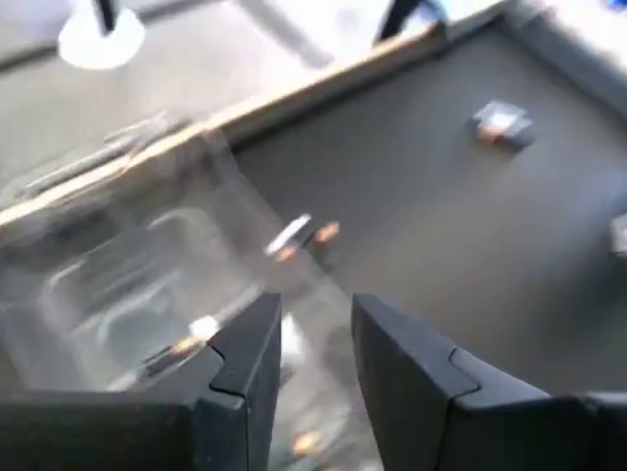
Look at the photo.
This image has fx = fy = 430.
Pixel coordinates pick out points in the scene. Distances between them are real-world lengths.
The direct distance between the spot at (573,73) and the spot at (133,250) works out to 59.8 centimetres.
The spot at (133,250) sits 35.3 centimetres from the camera.
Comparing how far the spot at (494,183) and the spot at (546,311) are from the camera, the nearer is the spot at (546,311).
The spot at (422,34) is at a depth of 54.9 centimetres.
